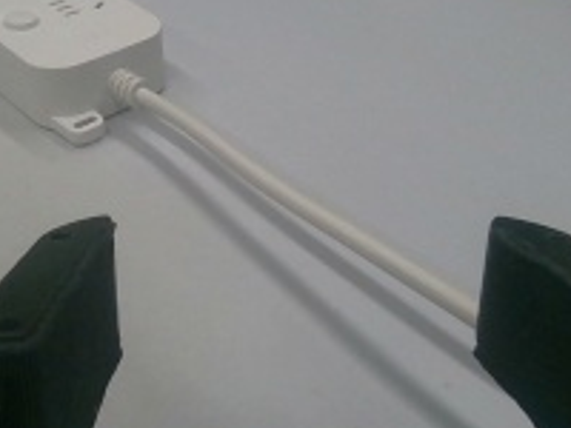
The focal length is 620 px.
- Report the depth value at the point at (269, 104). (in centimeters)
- 29.9cm
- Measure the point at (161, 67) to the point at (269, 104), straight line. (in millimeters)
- 54mm
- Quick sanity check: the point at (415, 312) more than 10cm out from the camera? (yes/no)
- Yes
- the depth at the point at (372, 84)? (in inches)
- 12.8in
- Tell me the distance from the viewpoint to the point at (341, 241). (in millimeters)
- 217mm
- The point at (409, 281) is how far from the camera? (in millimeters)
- 205mm
